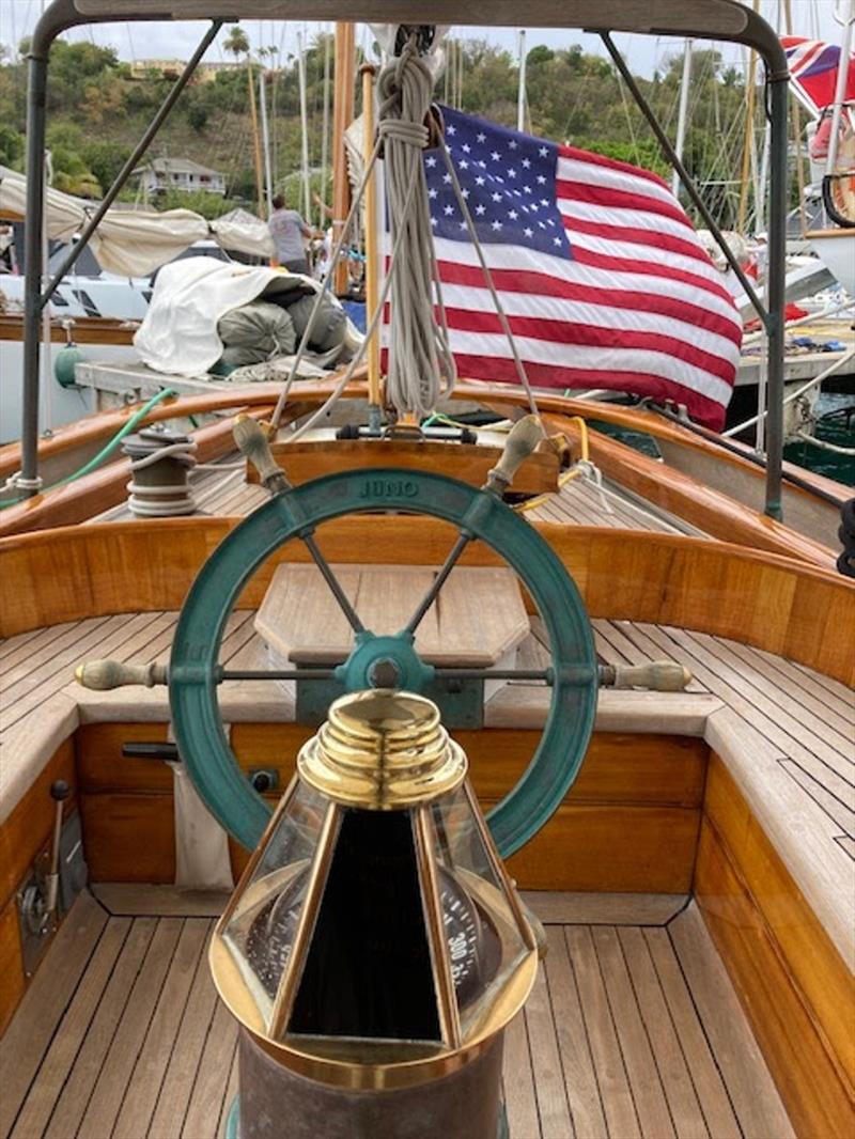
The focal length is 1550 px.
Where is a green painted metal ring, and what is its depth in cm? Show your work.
Position in the image: (363, 499)
Edges: (175, 633), (593, 642)
Apparent size = sqrt((593 - 175)^2 + (642 - 633)^2) = 418 px
Physical size ≈ 86.2 cm
Distance = focal length * physical size / apparent size = 1550 * 86.2 / 418 = 319.6 cm
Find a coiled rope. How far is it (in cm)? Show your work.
Position in the image: (407, 256)
Edges: (400, 414), (414, 34)
Apparent size = sqrt((414 - 400)^2 + (414 - 34)^2) = 380 px
Physical size ≈ 100.9 cm
Distance = focal length * physical size / apparent size = 1550 * 100.9 / 380 = 411.6 cm
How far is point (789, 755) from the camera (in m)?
3.691
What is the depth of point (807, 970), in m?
3.387
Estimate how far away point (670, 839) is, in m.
4.004
